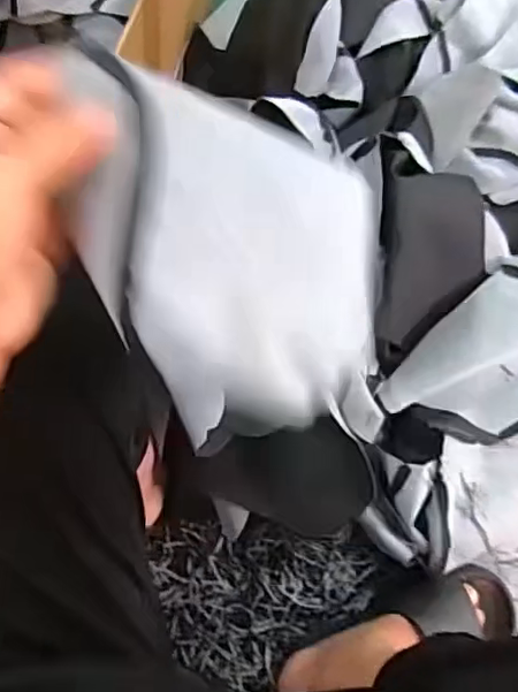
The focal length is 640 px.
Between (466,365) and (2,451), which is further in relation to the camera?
(466,365)

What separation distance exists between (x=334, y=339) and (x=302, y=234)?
0.060m

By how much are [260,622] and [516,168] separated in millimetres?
565

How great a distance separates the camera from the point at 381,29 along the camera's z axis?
752 millimetres

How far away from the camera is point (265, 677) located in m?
0.702

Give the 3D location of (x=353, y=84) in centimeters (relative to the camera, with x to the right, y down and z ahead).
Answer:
(10.9, -30.2, 74.2)

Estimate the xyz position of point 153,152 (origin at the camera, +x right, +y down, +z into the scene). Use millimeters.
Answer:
(-44, -81, 263)

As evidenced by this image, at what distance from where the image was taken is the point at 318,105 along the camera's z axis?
0.753 m

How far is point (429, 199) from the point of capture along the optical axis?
65.1cm

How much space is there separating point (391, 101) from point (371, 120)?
3.0cm

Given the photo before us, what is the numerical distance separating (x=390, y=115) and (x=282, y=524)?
0.470 metres

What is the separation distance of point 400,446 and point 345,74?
42.5 cm

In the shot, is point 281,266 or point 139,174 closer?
point 139,174

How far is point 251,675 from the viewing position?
2.295 feet

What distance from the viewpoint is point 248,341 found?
319 mm

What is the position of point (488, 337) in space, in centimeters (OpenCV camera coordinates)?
(24.4, -0.9, 71.1)

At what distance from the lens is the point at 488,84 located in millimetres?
672

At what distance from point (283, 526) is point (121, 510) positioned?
13.14 inches

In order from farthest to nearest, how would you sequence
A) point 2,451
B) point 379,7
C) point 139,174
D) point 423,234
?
point 379,7 → point 423,234 → point 2,451 → point 139,174

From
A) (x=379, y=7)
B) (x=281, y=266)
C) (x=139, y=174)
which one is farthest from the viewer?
(x=379, y=7)

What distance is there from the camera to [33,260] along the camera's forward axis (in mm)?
269

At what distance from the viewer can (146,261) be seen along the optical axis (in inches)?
10.30

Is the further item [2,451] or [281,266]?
[2,451]
